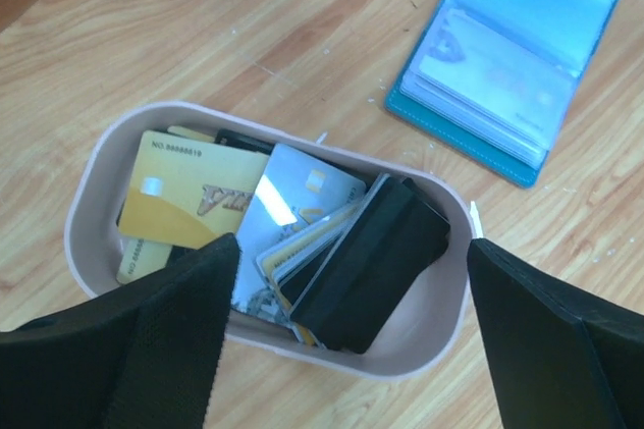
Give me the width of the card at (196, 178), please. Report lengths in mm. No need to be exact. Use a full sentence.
The real-world width of the card at (196, 178) is close to 59 mm.
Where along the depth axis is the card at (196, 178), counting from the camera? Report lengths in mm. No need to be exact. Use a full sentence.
From where the picture was taken, the card at (196, 178) is about 224 mm away.
